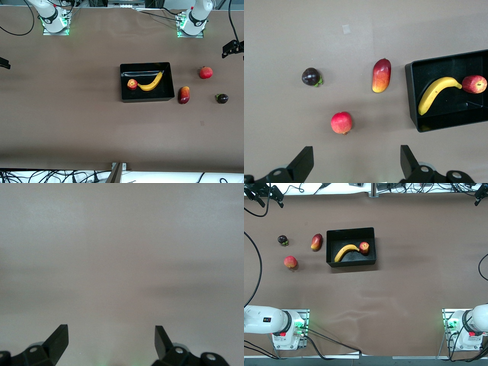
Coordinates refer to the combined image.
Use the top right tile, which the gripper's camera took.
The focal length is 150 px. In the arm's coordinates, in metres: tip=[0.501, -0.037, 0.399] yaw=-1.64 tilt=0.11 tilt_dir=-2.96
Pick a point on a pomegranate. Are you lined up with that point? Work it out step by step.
Pomegranate: pixel (341, 122)
Going straight down, the gripper lands at: (361, 89)
Offset right in the image ≈ -0.074 m
Offset up in the image ≈ -0.107 m
Image right, in the arm's axes = (cos(yaw), sin(yaw)) = (cos(-1.64), sin(-1.64)) = (-0.069, -0.998)
Image up, in the arm's axes = (-sin(yaw), cos(yaw)) = (0.998, -0.069)
Move = offset right * image right + offset up * image up = -0.074 * (-0.069, -0.998) + (-0.107) * (0.998, -0.069) = (-0.102, 0.081) m
New position = tip + move = (0.501, -0.037) + (-0.102, 0.081) = (0.399, 0.044) m
Length of the move = sqrt((-0.102)^2 + 0.081^2) = 0.130 m
Lined up (within 0.02 m)? 0.130 >= 0.02, so no
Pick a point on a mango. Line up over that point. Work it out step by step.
Mango: pixel (381, 75)
Going straight down, the gripper lands at: (361, 89)
Offset right in the image ≈ 0.070 m
Offset up in the image ≈ 0.054 m
Image right, in the arm's axes = (cos(yaw), sin(yaw)) = (cos(-1.64), sin(-1.64)) = (-0.069, -0.998)
Image up, in the arm's axes = (-sin(yaw), cos(yaw)) = (0.998, -0.069)
Move = offset right * image right + offset up * image up = 0.070 * (-0.069, -0.998) + 0.054 * (0.998, -0.069) = (0.049, -0.074) m
New position = tip + move = (0.501, -0.037) + (0.049, -0.074) = (0.550, -0.111) m
Length of the move = sqrt(0.049^2 + (-0.074)^2) = 0.089 m
Lined up before the move (within 0.02 m)? 0.089 >= 0.02, so no
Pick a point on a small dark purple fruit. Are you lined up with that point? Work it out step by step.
Small dark purple fruit: pixel (311, 76)
Going straight down, the gripper lands at: (361, 89)
Offset right in the image ≈ -0.167 m
Offset up in the image ≈ 0.056 m
Image right, in the arm's axes = (cos(yaw), sin(yaw)) = (cos(-1.64), sin(-1.64)) = (-0.069, -0.998)
Image up, in the arm's axes = (-sin(yaw), cos(yaw)) = (0.998, -0.069)
Move = offset right * image right + offset up * image up = -0.167 * (-0.069, -0.998) + 0.056 * (0.998, -0.069) = (0.067, 0.163) m
New position = tip + move = (0.501, -0.037) + (0.067, 0.163) = (0.568, 0.126) m
Length of the move = sqrt(0.067^2 + 0.163^2) = 0.176 m
Lined up (within 0.02 m)? 0.176 >= 0.02, so no
